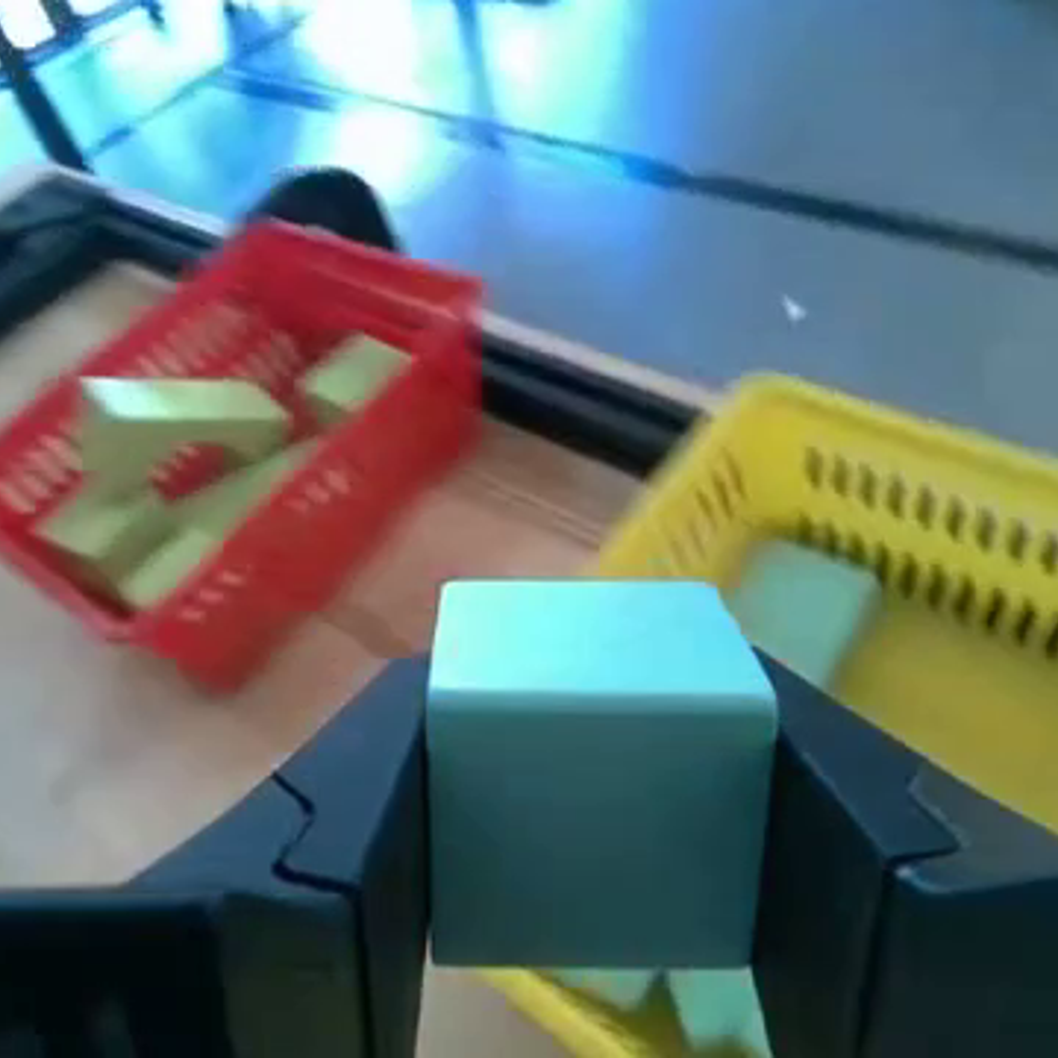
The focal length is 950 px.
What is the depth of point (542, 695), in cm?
8.0
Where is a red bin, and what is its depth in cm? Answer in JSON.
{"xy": [412, 371], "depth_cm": 28.4}
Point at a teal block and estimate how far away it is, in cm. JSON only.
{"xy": [592, 771], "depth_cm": 8.3}
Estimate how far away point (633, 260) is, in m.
1.864
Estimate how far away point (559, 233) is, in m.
1.981
